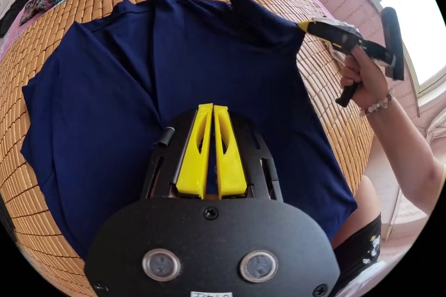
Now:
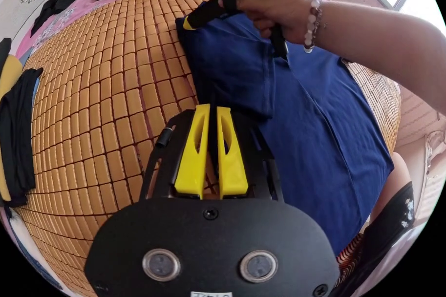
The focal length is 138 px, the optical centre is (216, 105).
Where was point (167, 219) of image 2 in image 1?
on the gripper
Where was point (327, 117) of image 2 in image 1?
hidden
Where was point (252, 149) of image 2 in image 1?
on the gripper
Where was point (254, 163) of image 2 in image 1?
on the gripper
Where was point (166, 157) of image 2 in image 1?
on the gripper
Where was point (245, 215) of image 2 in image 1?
on the gripper
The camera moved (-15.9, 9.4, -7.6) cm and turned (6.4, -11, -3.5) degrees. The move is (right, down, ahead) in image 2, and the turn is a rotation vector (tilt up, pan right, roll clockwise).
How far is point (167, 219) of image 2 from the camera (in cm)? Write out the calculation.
Same point in image 1: it moves with the camera, so can't triangulate
Estimated depth ~ 4.2 cm
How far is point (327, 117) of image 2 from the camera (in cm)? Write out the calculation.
Same point in image 1: hidden, so can't triangulate
Estimated depth ~ 18.3 cm
